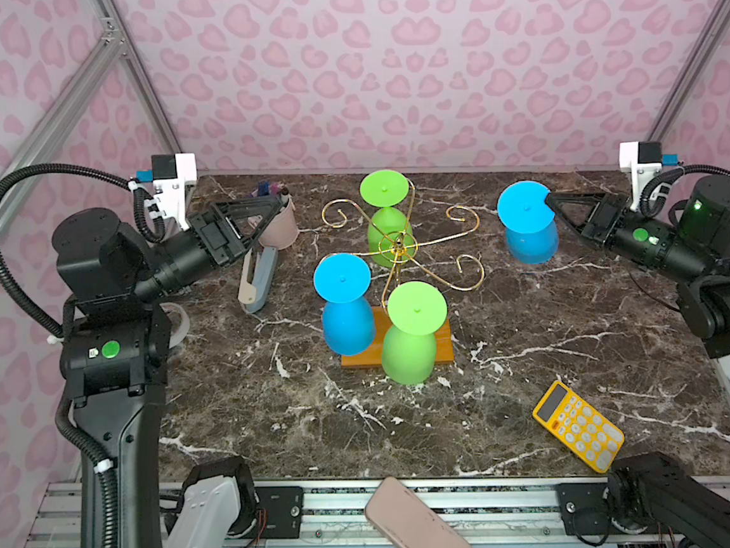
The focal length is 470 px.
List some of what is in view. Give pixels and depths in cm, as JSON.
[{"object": "gold wire glass rack", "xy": [402, 246], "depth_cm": 68.7}, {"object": "orange wooden rack base", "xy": [444, 342], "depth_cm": 91.8}]
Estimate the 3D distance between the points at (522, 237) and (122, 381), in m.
0.531
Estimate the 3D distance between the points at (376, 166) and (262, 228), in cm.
74.3
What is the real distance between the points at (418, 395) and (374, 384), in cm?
8.5
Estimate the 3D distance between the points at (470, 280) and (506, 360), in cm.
18.3
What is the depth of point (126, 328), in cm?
45.1
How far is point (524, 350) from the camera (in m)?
0.924
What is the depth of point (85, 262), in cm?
40.7
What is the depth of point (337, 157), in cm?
123.4
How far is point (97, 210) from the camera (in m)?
0.447
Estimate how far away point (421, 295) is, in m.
0.615
